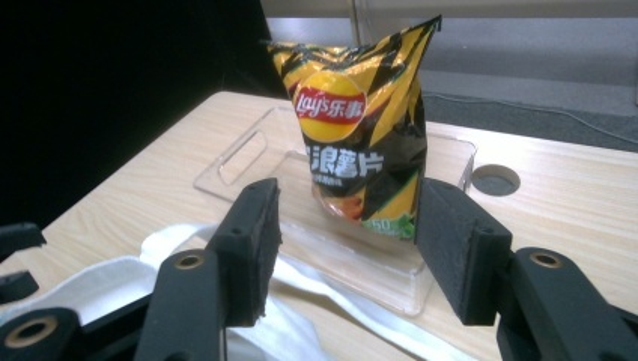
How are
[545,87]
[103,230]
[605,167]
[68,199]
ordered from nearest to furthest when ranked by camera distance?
[605,167], [103,230], [68,199], [545,87]

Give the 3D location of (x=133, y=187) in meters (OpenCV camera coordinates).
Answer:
(-0.291, 0.010, 0.511)

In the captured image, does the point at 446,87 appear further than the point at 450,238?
Yes

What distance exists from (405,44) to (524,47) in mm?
1924

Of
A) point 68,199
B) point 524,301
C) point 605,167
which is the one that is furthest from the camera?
point 68,199

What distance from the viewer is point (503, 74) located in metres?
1.604

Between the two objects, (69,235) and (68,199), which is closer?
(69,235)

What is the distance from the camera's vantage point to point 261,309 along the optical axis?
77mm

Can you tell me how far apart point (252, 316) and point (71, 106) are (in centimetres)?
130.9

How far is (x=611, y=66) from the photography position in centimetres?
147.0

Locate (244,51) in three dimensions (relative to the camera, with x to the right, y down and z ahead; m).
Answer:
(-0.335, -0.584, 1.475)

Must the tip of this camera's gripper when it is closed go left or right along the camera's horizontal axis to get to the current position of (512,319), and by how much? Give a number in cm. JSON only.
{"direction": "right", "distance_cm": 3.2}

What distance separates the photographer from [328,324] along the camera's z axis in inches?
11.58

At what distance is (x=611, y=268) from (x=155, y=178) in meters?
0.564

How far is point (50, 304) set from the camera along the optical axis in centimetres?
24.3

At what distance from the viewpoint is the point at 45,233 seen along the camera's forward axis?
0.479m

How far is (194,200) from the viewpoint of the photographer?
457mm

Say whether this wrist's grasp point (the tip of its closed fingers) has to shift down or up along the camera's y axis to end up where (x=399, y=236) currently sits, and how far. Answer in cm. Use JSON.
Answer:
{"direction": "down", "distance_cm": 4.6}

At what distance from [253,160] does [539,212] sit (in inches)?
14.43

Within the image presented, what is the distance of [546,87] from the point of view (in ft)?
4.806

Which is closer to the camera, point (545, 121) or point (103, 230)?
point (103, 230)

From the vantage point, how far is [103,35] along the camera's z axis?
1.107m

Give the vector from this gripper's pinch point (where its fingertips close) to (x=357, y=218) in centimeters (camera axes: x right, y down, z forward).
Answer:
(2.6, 2.8, 18.7)

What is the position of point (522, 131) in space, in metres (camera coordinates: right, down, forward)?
(0.828, -0.201, 1.320)

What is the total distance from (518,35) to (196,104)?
1777 mm

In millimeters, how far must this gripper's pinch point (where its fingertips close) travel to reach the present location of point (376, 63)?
162

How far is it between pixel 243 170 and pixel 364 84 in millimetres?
278
